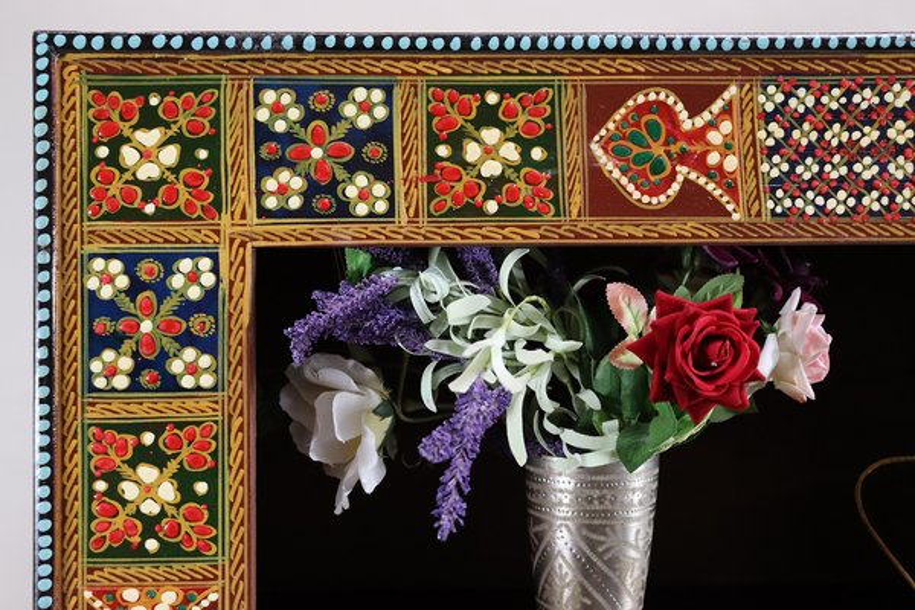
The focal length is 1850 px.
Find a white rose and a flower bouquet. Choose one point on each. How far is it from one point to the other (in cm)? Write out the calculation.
White rose: pixel (337, 420), depth ≈ 128.1 cm
Flower bouquet: pixel (542, 357), depth ≈ 123.1 cm
Gap across the image ≈ 14.6 cm
Depth gap = 128.1 - 123.1 = 5.0 cm
Total distance = √(gap across the image² + depth gap²) = √(14.6² + 5.0²) = 15.4 cm
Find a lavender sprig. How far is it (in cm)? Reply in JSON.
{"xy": [461, 450], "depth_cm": 118.6}
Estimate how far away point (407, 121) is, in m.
1.178
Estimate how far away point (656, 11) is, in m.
1.535
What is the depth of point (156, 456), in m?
1.170
